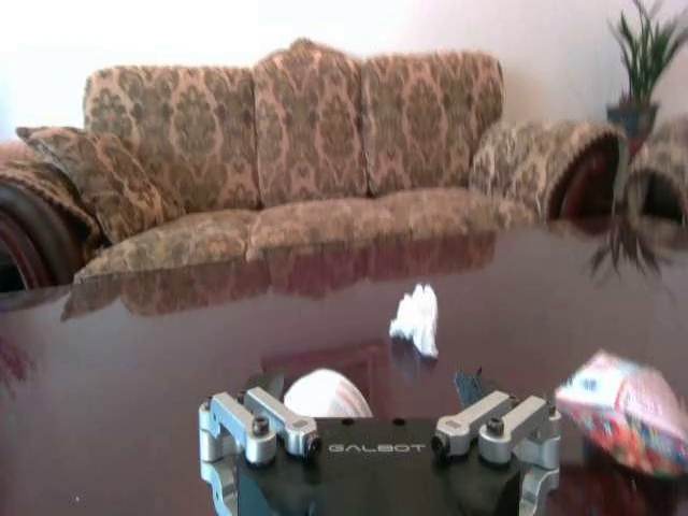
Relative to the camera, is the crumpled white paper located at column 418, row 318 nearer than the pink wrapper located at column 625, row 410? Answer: no
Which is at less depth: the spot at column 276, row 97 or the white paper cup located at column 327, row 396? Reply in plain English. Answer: The white paper cup located at column 327, row 396 is closer to the camera.
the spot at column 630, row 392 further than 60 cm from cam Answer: no
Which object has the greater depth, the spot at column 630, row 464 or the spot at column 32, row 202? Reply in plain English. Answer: The spot at column 32, row 202.
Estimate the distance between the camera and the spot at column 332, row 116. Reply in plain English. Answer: Its depth is about 179.1 cm.
